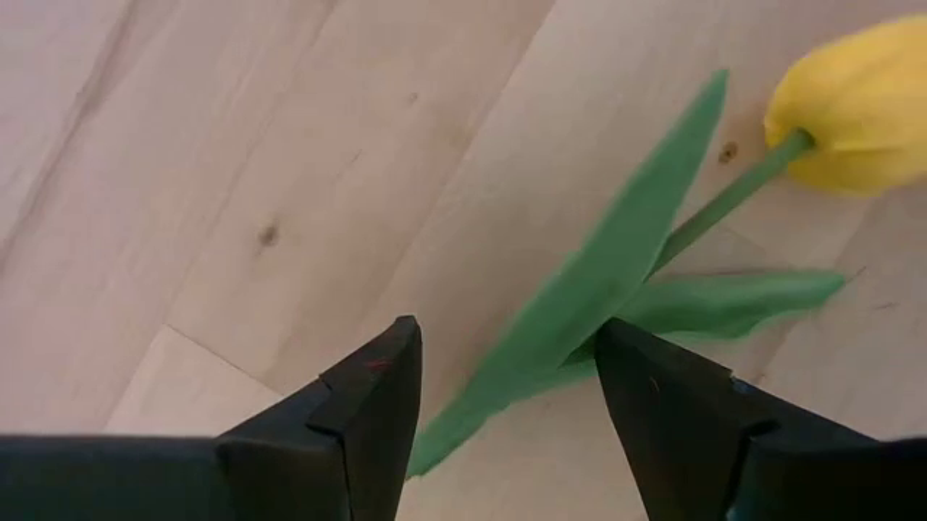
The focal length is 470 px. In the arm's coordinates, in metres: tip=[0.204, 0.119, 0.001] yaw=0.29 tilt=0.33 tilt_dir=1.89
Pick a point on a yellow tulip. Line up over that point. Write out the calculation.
Yellow tulip: pixel (850, 93)
Going straight down, the gripper lands at: (510, 347)
Error right in the image ≈ 0.060 m
Error up in the image ≈ 0.050 m
Image right, in the arm's axes = (cos(yaw), sin(yaw)) = (cos(0.29), sin(0.29)) = (0.958, 0.286)
Image up, in the arm's axes = (-sin(yaw), cos(yaw)) = (-0.286, 0.958)
Move = error right × image right + error up × image up = 0.060 × (0.958, 0.286) + 0.050 × (-0.286, 0.958) = (0.043, 0.065) m
New position = tip + move = (0.204, 0.119) + (0.043, 0.065) = (0.247, 0.184) m
Distance to move = √(0.043² + 0.065²) = 0.078 m
Lined up to begin with (within 0.02 m)? 0.078 ≥ 0.02, so no
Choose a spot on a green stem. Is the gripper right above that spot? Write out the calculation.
Green stem: pixel (797, 143)
Going straight down, the gripper lands at: (510, 347)
Error right in the image ≈ 0.057 m
Error up in the image ≈ 0.043 m
Image right, in the arm's axes = (cos(yaw), sin(yaw)) = (cos(0.29), sin(0.29)) = (0.958, 0.286)
Image up, in the arm's axes = (-sin(yaw), cos(yaw)) = (-0.286, 0.958)
Move = error right × image right + error up × image up = 0.057 × (0.958, 0.286) + 0.043 × (-0.286, 0.958) = (0.042, 0.057) m
New position = tip + move = (0.204, 0.119) + (0.042, 0.057) = (0.246, 0.176) m
Distance to move = √(0.042² + 0.057²) = 0.071 m
Lined up (within 0.02 m)? 0.071 ≥ 0.02, so no
